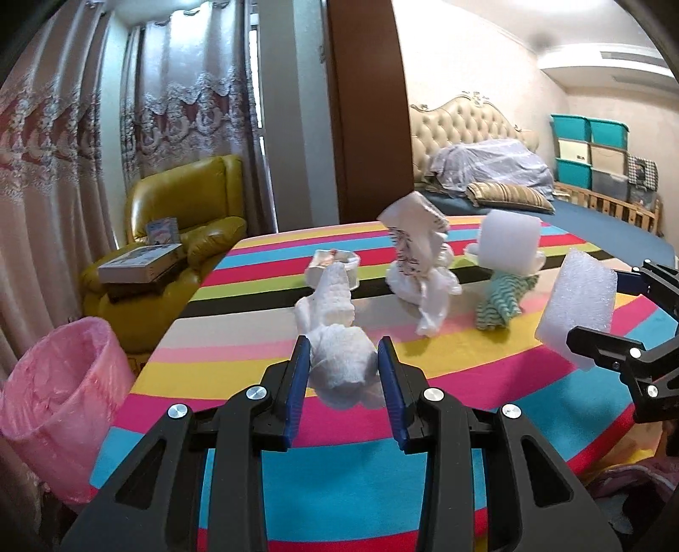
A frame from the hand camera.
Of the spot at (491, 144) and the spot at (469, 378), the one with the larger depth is the spot at (491, 144).
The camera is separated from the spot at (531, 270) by twenty-two centimetres.
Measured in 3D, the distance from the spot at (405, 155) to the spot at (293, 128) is ninety centimetres.
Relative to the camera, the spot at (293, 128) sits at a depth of one hundred thirty-seven centimetres.
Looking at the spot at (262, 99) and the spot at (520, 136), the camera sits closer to the spot at (262, 99).
